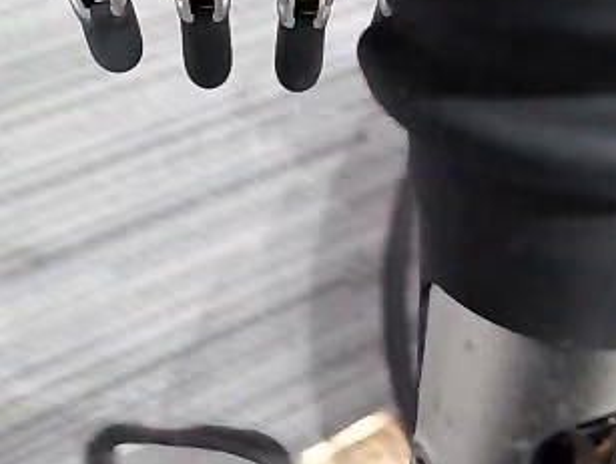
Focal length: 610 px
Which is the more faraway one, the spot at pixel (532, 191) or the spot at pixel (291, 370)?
the spot at pixel (291, 370)
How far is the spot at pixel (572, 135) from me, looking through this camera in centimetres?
7.5 cm
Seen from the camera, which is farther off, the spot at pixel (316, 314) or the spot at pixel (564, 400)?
the spot at pixel (316, 314)
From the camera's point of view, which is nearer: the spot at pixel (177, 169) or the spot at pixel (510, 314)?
the spot at pixel (510, 314)
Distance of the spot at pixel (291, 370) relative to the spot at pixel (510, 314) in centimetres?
52.5 cm
